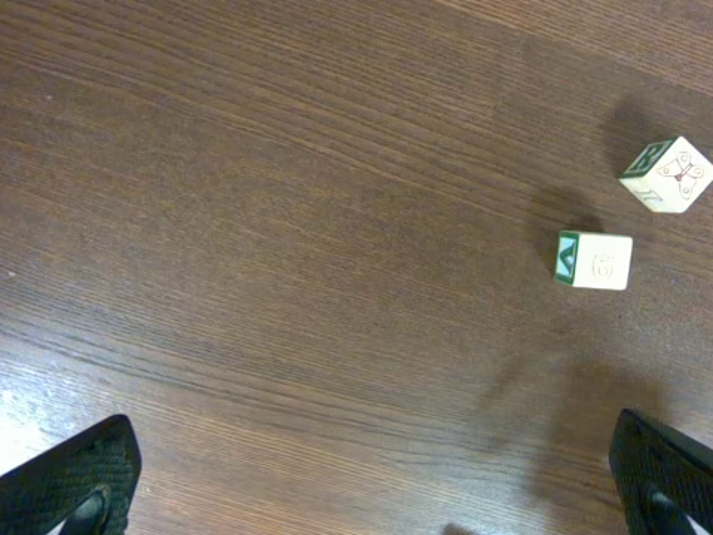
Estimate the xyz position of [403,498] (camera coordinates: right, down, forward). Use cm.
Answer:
(3.1, 15.1, 31.3)

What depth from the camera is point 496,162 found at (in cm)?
28.8

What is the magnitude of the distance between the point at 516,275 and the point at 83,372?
0.28m

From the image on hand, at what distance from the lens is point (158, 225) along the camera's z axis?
296 mm

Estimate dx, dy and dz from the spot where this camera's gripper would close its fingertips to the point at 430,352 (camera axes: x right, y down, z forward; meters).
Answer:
(0.043, 0.019, 0.207)

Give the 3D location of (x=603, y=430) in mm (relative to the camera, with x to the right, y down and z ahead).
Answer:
(161, 106, 305)

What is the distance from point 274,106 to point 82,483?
24.4cm

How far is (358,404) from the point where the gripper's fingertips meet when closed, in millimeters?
218

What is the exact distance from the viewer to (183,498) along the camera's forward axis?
12.45 inches

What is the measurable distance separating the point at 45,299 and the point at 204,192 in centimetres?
11.9

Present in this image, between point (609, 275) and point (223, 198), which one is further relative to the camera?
point (223, 198)

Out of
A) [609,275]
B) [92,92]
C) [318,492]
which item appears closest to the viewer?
[609,275]

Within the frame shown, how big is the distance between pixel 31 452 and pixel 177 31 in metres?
0.28

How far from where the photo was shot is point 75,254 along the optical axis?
0.981ft

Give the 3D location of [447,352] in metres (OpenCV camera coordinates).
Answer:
(0.058, 0.054, 0.302)

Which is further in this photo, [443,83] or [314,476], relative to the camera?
[314,476]

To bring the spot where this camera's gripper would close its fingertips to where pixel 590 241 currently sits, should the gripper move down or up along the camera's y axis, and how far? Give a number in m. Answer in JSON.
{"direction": "up", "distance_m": 0.049}

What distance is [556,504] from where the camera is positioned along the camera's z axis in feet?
1.02

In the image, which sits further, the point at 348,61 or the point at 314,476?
the point at 314,476

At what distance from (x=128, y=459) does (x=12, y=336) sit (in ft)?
0.89

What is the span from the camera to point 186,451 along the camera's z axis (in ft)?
1.02

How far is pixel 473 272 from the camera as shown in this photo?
0.29 metres

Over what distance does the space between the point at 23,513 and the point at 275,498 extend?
0.897ft

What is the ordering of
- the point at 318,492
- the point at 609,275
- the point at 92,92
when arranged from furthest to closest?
the point at 318,492 → the point at 92,92 → the point at 609,275

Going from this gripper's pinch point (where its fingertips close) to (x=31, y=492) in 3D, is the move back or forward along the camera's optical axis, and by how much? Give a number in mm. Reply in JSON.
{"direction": "back", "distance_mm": 26}

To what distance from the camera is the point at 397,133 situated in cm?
28.7

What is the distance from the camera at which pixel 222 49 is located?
284 millimetres
